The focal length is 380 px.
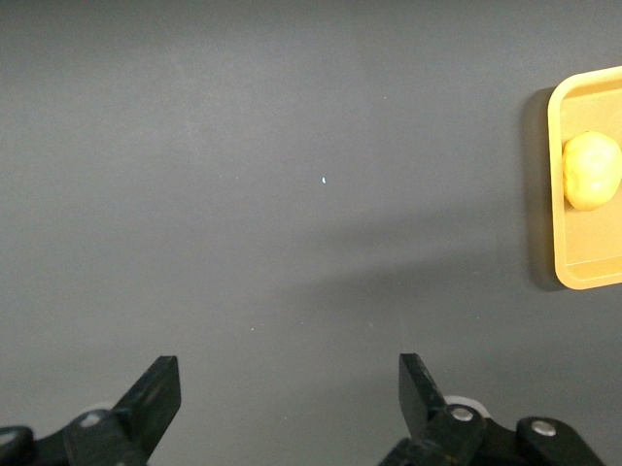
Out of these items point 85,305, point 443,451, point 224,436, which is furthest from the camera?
point 224,436

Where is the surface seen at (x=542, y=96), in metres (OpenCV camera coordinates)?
(0.277, -0.170, 0.452)

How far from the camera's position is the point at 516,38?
0.438 m

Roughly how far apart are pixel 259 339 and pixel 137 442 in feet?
1.295

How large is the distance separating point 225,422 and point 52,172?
15.72 inches

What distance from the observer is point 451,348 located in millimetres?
516

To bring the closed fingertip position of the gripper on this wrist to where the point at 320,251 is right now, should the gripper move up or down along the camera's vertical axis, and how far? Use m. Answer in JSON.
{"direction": "up", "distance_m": 0.043}

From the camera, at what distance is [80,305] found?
0.487 meters

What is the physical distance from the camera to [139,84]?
435 mm

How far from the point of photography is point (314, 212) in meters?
0.472

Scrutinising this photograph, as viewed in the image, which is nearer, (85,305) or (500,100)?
(500,100)

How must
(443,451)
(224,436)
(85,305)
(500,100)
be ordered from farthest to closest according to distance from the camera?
(224,436) > (85,305) > (500,100) > (443,451)

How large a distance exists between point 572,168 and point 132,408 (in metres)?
0.497

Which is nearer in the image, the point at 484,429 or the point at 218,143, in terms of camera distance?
the point at 484,429

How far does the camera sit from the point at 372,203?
472mm

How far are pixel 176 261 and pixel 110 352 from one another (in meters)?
0.160

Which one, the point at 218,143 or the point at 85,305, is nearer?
the point at 218,143

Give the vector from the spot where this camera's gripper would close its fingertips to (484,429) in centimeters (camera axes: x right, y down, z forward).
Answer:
(5.6, -1.1, -6.5)

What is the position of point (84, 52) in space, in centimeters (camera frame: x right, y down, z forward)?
(-26.3, -21.1, 42.7)

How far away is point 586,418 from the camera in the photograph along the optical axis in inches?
21.52

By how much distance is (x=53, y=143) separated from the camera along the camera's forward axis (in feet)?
1.461

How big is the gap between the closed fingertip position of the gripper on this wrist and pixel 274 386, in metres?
0.387

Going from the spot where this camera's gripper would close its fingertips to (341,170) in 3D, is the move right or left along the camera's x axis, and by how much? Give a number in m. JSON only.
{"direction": "right", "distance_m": 0.044}

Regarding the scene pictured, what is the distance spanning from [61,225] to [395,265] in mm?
424

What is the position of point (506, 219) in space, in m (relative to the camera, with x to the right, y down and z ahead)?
(0.248, -0.022, 0.482)

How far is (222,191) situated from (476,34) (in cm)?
35.4

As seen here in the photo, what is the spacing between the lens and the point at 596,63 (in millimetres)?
446
